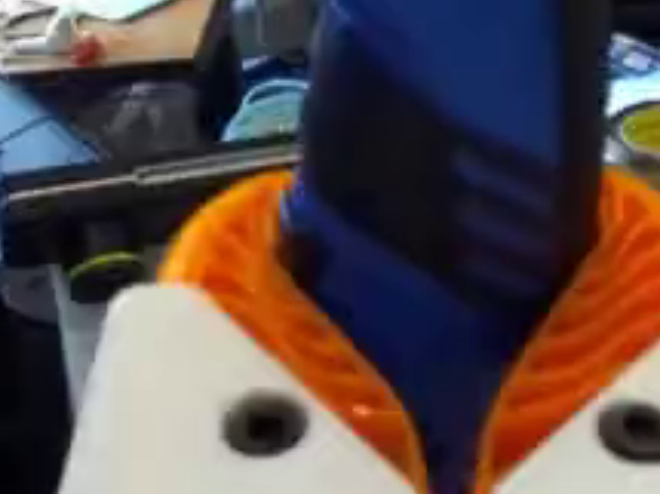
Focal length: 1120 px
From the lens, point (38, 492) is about 13 inches away.
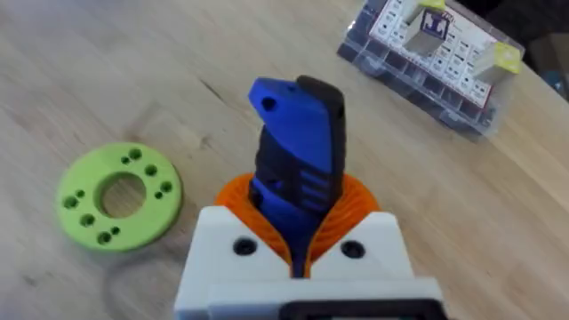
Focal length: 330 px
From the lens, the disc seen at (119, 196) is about 11 inches away.
